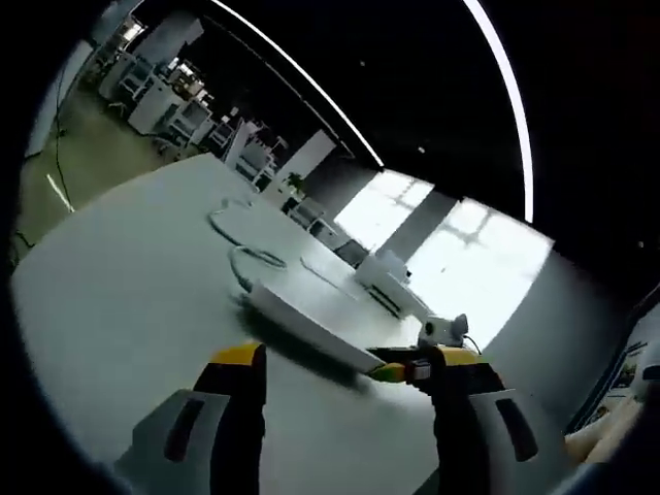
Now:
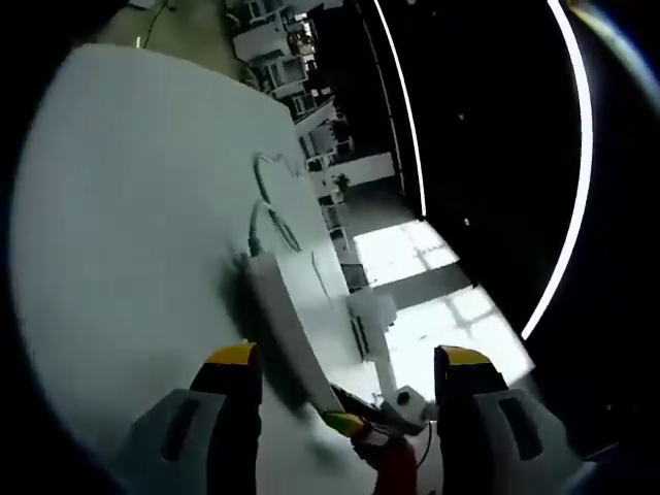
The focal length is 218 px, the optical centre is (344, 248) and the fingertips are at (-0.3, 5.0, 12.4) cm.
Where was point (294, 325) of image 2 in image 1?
[310, 325]
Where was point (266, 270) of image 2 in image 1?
[264, 298]
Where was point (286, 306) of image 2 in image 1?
[295, 315]
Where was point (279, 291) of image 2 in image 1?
[283, 308]
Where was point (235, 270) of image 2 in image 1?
[242, 308]
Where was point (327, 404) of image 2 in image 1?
[368, 365]
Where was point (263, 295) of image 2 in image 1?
[272, 315]
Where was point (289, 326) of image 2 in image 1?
[306, 328]
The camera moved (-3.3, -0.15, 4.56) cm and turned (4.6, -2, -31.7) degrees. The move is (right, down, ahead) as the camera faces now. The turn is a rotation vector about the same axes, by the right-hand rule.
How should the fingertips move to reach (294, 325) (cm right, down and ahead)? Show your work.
Match in image 1: (310, 325)
Lens distortion: too large to triangulate
Depth by eye ≈ 18.0 cm
Right of the camera ≈ -4.4 cm
Down from the camera ≈ 6.8 cm
Offset = (right, down, depth) - fingertips = (-4.4, 6.8, 18.0) - (-0.3, 5.0, 12.4) = (-4.1, 1.8, 5.6) cm
Between the fingers? no
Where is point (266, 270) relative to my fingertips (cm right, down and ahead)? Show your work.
Match in image 1: (264, 298)
Lens distortion: too large to triangulate
Depth by eye ≈ 17.2 cm
Right of the camera ≈ -6.5 cm
Down from the camera ≈ 1.9 cm
Offset = (right, down, depth) - fingertips = (-6.5, 1.9, 17.2) - (-0.3, 5.0, 12.4) = (-6.2, -3.1, 4.8) cm
Between the fingers? no
